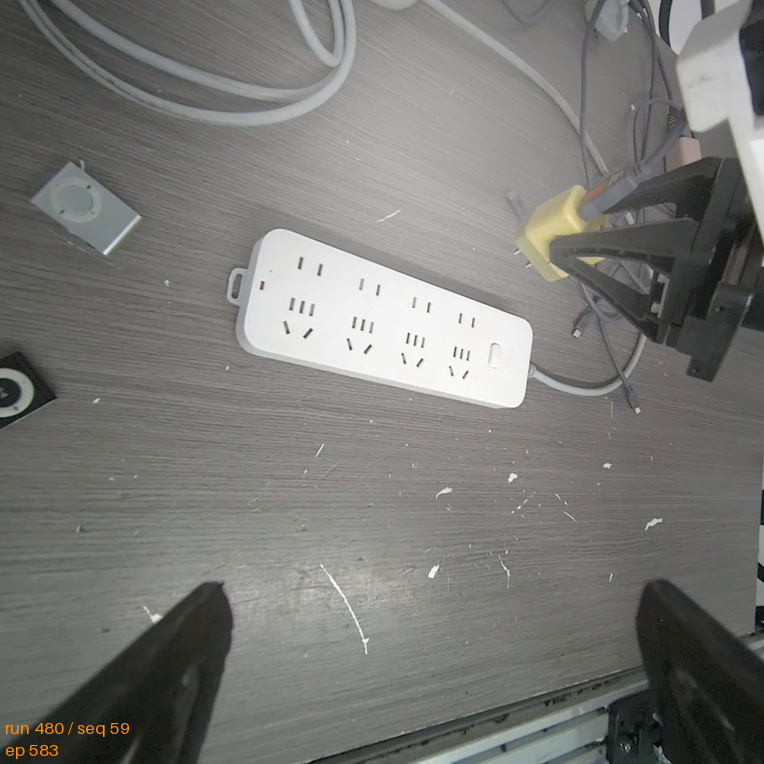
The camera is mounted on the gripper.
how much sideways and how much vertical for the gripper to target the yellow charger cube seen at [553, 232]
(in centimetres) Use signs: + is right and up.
7.5, 4.2
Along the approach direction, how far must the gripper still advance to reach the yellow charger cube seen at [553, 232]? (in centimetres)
19.4
